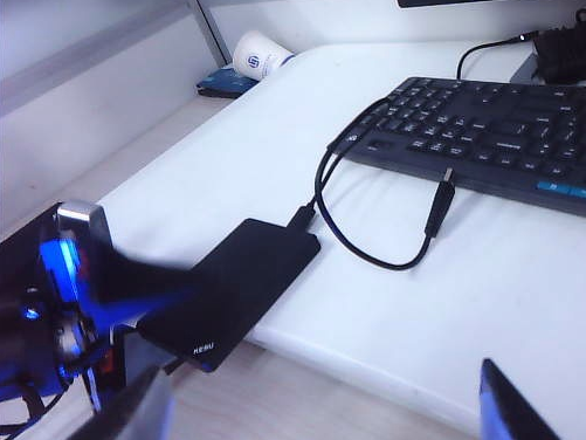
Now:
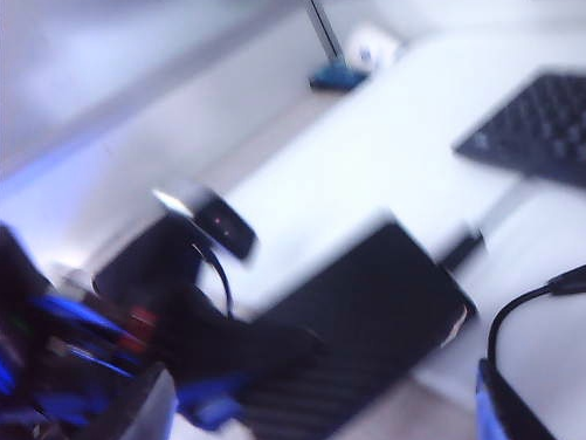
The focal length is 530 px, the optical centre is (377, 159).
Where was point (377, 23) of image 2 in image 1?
[266, 33]
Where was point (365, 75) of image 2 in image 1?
[254, 81]
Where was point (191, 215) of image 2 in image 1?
moved
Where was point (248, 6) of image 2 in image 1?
[132, 8]
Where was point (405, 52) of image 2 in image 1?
[292, 60]
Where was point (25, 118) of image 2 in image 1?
out of view
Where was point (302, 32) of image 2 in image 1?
[189, 37]
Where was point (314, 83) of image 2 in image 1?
[201, 89]
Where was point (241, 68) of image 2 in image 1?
[123, 70]
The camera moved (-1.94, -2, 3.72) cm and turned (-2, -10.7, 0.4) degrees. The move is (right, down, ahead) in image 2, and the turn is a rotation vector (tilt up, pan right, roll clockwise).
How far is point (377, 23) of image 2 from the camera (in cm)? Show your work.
Match in image 1: (266, 33)
Lens distortion: small
Corrected for the turn = (266, 33) rotated by (2, 10.7, -0.4) degrees = (365, 17)
Shift in x = 365 - 377 = -12 px
Pixels from centre = 365 - 377 = -12 px
Depth = (focal length * move right - pixels from centre * move ahead) / shift = (530 * (-1.94) - (-12) * 3.72) / (-12) = (-1028.2 - (-44.64)) / (-12) = -983.56 / (-12) = 82.0 cm
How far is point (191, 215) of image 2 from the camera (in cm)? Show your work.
Match in image 1: it moved, so can't triangulate
Estimated depth: about 31.3 cm
